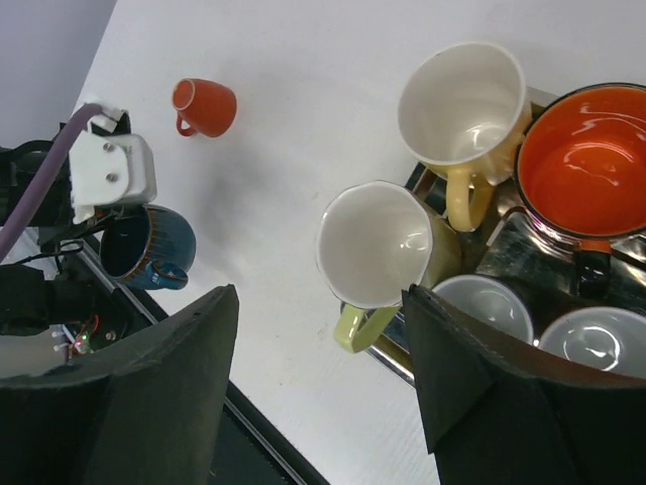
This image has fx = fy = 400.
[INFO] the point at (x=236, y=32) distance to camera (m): 0.489
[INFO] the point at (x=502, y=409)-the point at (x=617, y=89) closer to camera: point at (x=502, y=409)
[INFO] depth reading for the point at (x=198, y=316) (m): 0.108
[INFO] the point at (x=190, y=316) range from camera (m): 0.107
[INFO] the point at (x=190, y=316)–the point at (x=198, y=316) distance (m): 0.002
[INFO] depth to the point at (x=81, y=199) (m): 0.242
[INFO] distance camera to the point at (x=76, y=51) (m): 0.680
